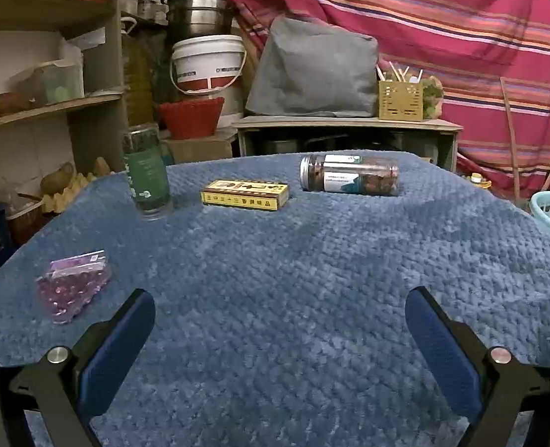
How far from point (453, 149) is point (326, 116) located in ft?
1.516

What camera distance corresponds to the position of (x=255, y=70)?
118.8cm

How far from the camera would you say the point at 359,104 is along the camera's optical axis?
3.168 ft

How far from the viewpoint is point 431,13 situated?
1.014m

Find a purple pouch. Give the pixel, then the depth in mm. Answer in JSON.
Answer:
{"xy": [73, 289], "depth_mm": 246}

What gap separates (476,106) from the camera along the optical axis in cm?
118.6

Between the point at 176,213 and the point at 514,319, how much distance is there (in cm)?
42.6

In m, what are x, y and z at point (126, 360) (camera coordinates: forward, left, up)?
(0.082, 0.047, -0.044)

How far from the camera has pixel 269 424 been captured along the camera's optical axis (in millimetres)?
145

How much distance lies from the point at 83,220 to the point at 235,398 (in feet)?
1.276

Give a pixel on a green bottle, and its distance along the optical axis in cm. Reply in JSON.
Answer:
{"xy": [147, 173], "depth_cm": 38.7}

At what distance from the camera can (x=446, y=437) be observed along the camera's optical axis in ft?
0.386

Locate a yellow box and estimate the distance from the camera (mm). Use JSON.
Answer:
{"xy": [245, 195], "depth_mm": 426}

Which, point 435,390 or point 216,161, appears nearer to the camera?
point 435,390

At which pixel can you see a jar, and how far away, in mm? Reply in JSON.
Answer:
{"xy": [350, 181], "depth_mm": 442}

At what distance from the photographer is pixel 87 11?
62.1 cm

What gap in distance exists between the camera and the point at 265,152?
109.4cm

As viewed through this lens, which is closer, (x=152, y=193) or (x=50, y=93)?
(x=152, y=193)

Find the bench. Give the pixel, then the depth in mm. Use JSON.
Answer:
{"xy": [303, 287], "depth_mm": 260}

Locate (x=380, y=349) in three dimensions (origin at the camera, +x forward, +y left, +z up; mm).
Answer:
(186, -71, -86)

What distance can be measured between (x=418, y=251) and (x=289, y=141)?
856mm

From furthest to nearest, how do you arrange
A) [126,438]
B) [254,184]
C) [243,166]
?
[243,166] → [254,184] → [126,438]
